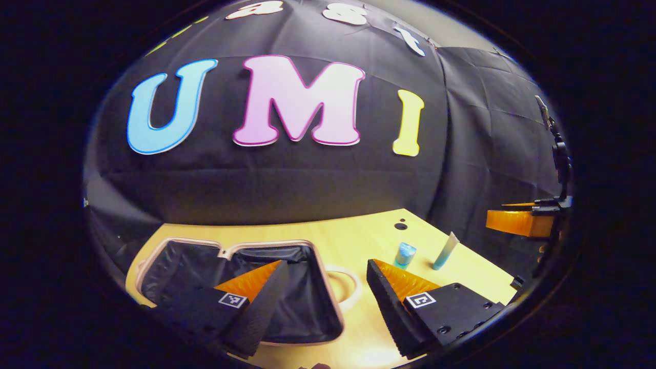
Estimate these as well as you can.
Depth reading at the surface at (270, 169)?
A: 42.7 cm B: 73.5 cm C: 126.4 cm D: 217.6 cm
A: 42.7 cm

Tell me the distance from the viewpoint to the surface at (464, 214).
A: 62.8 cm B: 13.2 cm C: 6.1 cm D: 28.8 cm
A: 62.8 cm

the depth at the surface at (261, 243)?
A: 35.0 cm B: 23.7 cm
A: 35.0 cm

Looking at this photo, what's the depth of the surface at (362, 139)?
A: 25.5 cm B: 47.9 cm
B: 47.9 cm

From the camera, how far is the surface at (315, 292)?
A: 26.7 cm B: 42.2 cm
A: 26.7 cm

